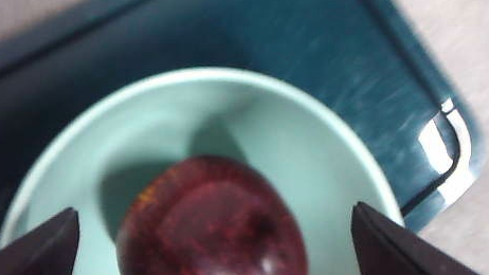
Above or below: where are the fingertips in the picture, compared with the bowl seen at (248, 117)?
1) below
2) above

1

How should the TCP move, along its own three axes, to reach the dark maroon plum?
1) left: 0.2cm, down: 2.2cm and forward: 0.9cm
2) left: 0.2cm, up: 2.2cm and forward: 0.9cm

1

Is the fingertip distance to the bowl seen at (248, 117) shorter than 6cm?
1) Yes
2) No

2

